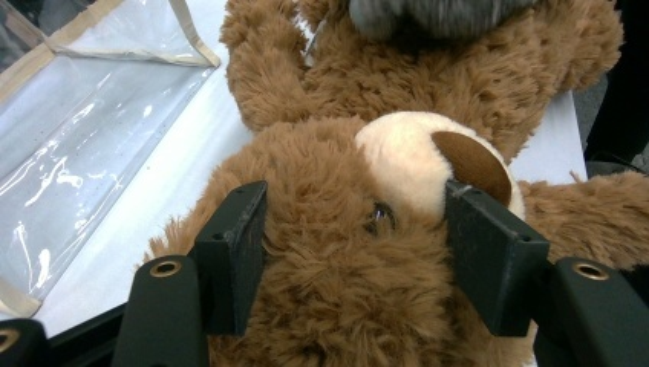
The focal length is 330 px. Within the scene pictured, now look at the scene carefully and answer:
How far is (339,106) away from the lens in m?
0.168

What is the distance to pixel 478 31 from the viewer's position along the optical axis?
164mm

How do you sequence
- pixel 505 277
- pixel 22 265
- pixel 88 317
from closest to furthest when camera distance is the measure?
pixel 505 277, pixel 88 317, pixel 22 265

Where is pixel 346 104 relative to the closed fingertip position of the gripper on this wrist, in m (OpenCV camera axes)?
(0.002, -0.048, 0.055)

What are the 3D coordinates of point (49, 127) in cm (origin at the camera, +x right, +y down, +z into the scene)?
(-24.6, -5.0, 29.4)

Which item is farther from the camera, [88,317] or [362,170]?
[88,317]

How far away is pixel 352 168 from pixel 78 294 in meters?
0.205

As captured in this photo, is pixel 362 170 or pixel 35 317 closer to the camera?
pixel 362 170

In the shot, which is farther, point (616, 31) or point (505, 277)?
point (616, 31)

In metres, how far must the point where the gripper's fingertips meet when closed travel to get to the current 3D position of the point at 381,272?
0.037

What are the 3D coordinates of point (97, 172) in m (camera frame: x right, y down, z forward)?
(-0.179, -0.009, 0.259)

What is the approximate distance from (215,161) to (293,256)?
18.7 centimetres

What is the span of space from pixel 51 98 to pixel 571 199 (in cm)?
42.1

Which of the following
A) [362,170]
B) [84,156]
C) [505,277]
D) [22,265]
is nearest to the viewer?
[505,277]

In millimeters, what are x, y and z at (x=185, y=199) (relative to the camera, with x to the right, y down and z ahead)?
(-99, 11, 236)

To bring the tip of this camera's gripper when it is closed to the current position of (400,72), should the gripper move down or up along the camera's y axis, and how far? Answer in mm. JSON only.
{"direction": "up", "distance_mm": 66}

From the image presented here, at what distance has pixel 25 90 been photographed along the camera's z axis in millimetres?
329

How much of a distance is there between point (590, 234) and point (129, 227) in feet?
0.857

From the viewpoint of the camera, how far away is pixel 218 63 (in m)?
0.321

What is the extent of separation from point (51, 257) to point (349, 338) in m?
0.236

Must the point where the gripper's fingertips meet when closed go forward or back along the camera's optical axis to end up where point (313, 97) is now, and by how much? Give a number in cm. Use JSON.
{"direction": "forward", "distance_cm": 5.6}

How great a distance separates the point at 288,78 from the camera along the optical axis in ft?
0.564

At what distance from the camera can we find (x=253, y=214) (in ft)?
0.266

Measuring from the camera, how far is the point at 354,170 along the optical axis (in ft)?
0.316

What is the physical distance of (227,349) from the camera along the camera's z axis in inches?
3.37

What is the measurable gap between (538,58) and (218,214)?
0.176 meters

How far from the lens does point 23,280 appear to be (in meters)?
0.211
